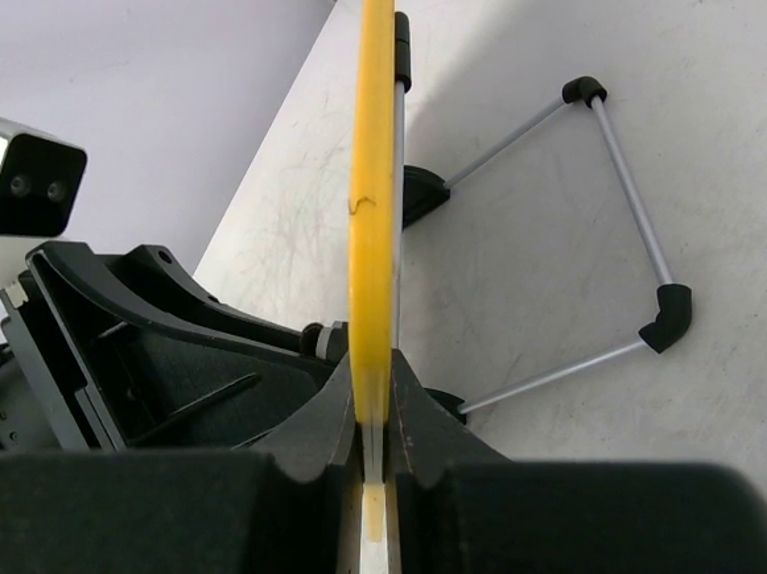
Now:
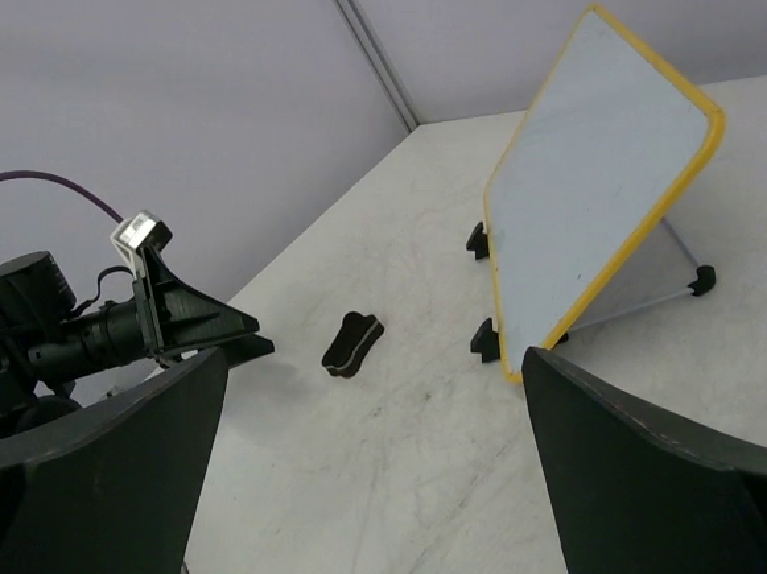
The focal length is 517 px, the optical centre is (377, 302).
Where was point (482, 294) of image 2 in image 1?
hidden
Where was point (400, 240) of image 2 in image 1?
[309, 200]
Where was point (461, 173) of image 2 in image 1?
hidden
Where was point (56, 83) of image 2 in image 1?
out of view
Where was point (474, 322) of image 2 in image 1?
hidden
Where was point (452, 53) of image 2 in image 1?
out of view
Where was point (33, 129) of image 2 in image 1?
out of view
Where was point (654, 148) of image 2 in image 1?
hidden
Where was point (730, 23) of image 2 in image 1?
out of view
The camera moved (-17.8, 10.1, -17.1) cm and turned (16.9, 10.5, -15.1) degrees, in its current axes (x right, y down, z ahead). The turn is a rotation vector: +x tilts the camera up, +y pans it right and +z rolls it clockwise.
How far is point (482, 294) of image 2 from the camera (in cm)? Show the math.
Same point in image 1: hidden, so can't triangulate
Estimated depth ≈ 49.5 cm
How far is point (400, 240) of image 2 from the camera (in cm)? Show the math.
Same point in image 1: (309, 200)
Lens distortion: small
Corrected for the turn = (309, 200) rotated by (-16.9, -10.5, 15.1) degrees = (222, 324)
Disparity in x = 222 − 400 = -178 px
Pixels from centre = 222 − 377 = -155 px
Depth = (focal length × move right − pixels from centre × move ahead) ÷ disparity = (517 × (-17.8) − (-155) × (-17.1)) ÷ (-178) = (-9202.6 − 2650.5) ÷ (-178) = -11853.1 ÷ (-178) = 66.6 cm
